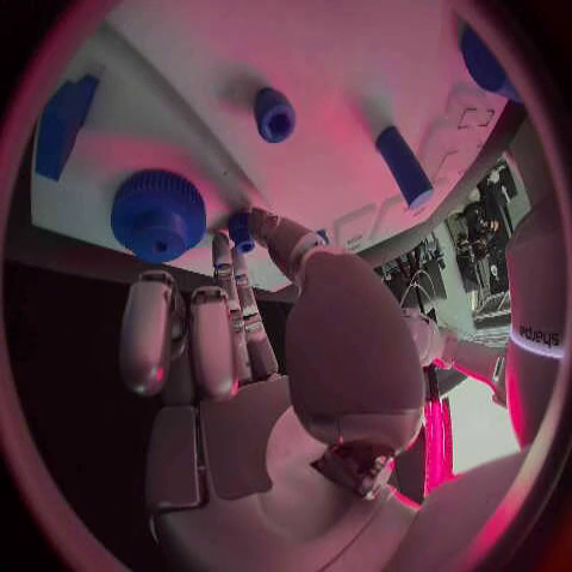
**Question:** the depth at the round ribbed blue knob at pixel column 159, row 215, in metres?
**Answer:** about 0.063 metres

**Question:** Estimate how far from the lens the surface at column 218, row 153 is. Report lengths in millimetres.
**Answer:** about 68 millimetres

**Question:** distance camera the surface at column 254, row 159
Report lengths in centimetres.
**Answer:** about 7.8 centimetres

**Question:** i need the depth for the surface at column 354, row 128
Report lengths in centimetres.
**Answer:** about 7.1 centimetres

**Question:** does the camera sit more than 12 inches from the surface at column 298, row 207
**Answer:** no

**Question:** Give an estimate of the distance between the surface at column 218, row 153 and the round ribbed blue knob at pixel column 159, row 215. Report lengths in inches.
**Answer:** about 1.5 inches

